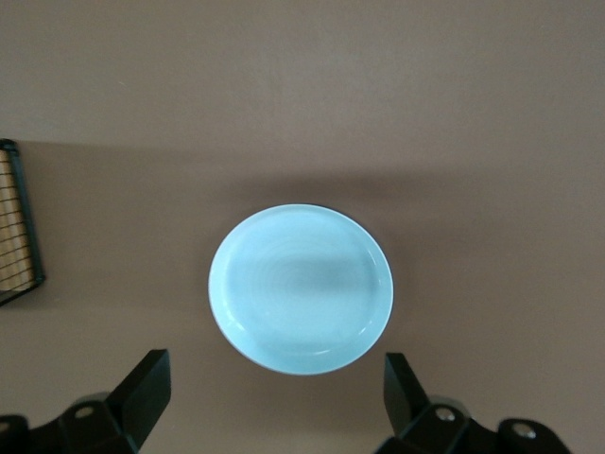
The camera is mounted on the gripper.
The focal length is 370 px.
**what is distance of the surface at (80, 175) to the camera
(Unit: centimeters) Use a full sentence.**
The surface at (80, 175) appears at a camera distance of 37.3 cm.

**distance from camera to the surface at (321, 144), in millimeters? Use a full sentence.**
The depth of the surface at (321, 144) is 345 mm.

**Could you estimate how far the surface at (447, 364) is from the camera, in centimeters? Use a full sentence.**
The surface at (447, 364) sits 39.5 cm from the camera.

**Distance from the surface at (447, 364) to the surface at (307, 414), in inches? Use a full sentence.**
Between the surface at (307, 414) and the surface at (447, 364), the distance is 6.7 in.

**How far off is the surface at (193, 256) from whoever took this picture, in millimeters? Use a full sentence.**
In this image, the depth of the surface at (193, 256) is roughly 387 mm.

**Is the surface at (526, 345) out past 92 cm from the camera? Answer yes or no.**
No

